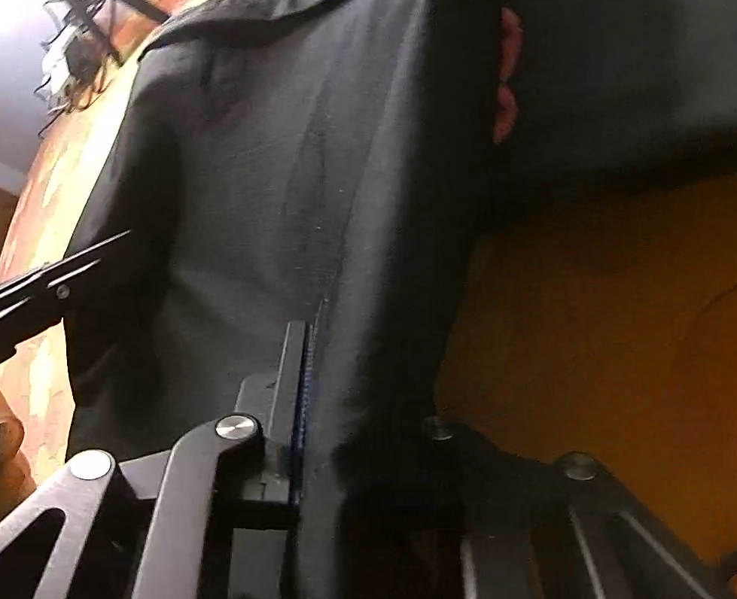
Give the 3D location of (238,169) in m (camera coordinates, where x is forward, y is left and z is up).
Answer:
(0.140, 0.042, 0.041)

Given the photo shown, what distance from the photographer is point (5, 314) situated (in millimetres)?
119

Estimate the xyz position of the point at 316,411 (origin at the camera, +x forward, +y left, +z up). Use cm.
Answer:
(8.6, 0.9, -2.1)

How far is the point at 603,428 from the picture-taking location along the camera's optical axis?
0.105 metres

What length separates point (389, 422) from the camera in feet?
0.272

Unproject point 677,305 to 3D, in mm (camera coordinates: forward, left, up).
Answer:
(99, -79, -5)

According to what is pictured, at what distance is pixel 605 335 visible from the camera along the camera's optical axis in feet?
0.361

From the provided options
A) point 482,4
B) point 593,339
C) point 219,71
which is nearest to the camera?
point 482,4

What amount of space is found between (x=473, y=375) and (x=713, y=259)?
0.241 feet

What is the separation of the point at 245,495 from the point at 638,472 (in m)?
0.090

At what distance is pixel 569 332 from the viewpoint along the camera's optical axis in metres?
0.116

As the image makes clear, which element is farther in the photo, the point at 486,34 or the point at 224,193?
the point at 224,193

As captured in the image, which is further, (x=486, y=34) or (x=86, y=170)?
(x=86, y=170)

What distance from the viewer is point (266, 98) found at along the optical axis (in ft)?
0.441

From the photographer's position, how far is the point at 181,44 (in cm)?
14.1

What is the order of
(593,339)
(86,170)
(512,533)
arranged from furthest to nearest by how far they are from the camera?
(86,170), (593,339), (512,533)

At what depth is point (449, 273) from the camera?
8.5cm

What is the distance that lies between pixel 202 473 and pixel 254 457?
1.2cm

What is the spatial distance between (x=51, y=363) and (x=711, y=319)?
1.284 feet

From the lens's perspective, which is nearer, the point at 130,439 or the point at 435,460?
the point at 435,460

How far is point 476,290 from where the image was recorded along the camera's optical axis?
5.28 inches

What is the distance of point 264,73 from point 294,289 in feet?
0.233

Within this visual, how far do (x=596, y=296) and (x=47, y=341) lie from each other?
376 millimetres
